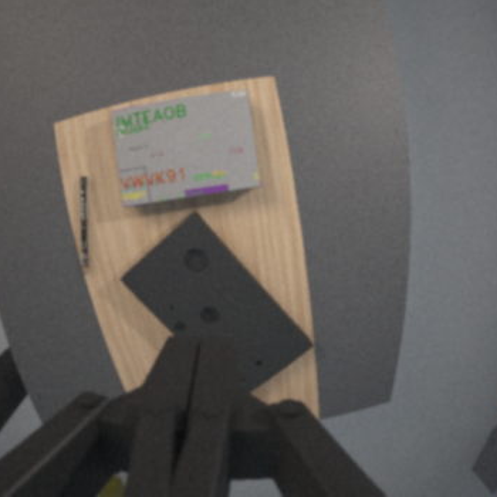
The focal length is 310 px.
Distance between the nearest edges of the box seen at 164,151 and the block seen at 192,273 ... 1.5 centimeters
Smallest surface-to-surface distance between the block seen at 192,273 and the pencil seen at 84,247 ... 4.0 centimeters
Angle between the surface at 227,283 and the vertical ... 90°
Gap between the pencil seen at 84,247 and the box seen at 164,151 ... 4.0 centimeters
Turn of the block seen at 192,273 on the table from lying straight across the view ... 50°
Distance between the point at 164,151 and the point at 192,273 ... 11.7 centimeters
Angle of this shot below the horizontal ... 76°
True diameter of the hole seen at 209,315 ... 1.9 centimeters
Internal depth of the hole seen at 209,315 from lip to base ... 0.7 centimeters
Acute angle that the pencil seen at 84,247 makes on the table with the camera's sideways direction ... 87°
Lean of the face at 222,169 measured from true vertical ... 90°
